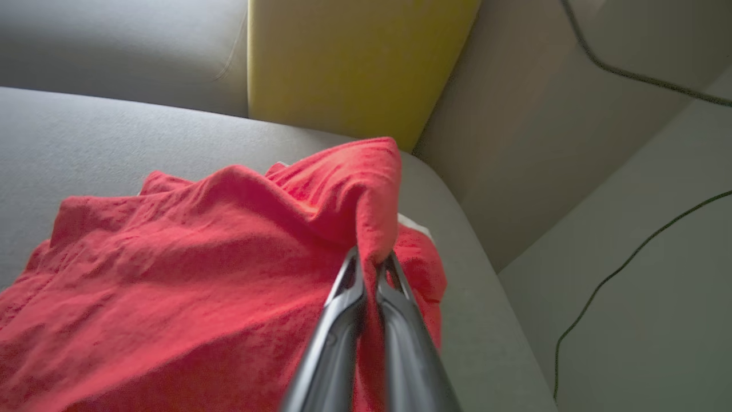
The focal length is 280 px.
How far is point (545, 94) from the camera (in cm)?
31.8
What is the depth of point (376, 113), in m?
0.441
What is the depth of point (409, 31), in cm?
36.8
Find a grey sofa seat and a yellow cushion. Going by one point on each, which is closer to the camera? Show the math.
Grey sofa seat: at (140, 50), depth ≈ 46.1 cm
Yellow cushion: at (351, 59), depth ≈ 38.6 cm
Depths: 38.6 < 46.1
Closer to the camera: yellow cushion
